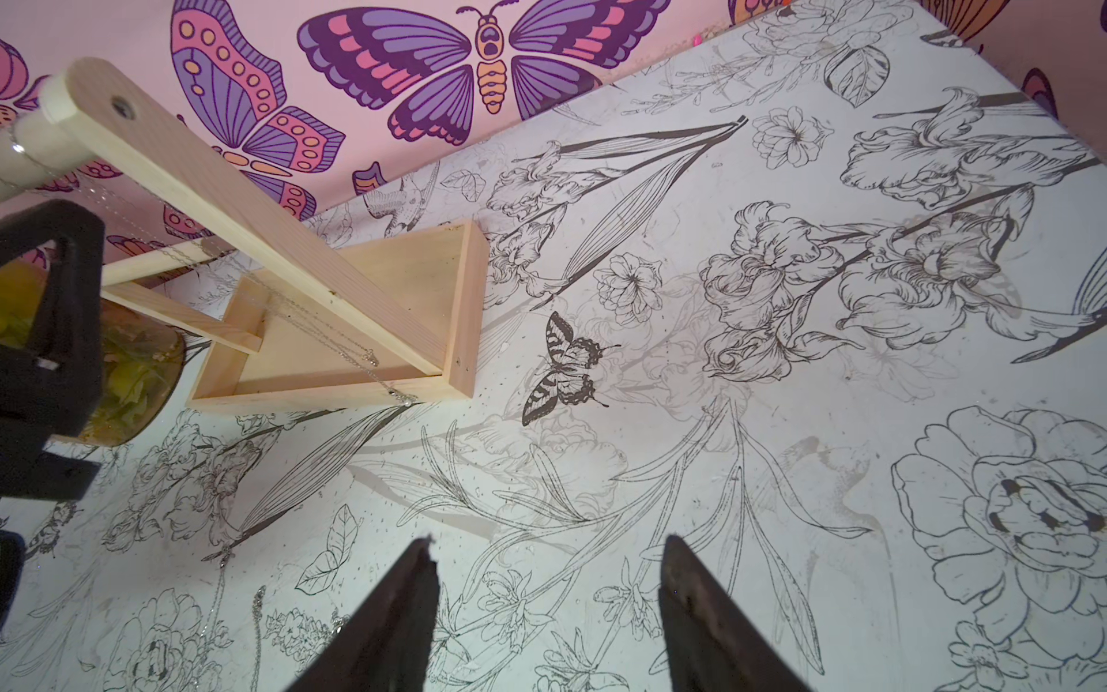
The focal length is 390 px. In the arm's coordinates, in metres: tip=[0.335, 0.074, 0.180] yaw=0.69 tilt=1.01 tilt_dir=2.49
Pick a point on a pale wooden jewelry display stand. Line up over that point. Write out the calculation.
Pale wooden jewelry display stand: at (424, 299)
Going straight down, the gripper lands at: (643, 566)
Gap right in the image ≈ -0.184 m
Gap up in the image ≈ 0.214 m
Image right, in the arm's axes = (cos(yaw), sin(yaw)) = (cos(0.69), sin(0.69)) = (0.771, 0.637)
Image up, in the arm's axes = (-sin(yaw), cos(yaw)) = (-0.637, 0.771)
Move = gap right × image right + gap up × image up = -0.184 × (0.771, 0.637) + 0.214 × (-0.637, 0.771) = (-0.278, 0.048) m
Target = tip + move = (0.335, 0.074) + (-0.278, 0.048) = (0.057, 0.122) m
Distance to move = √((-0.278)² + 0.048²) = 0.282 m
Lined up before moving (within 0.02 m)? 0.282 ≥ 0.02, so no
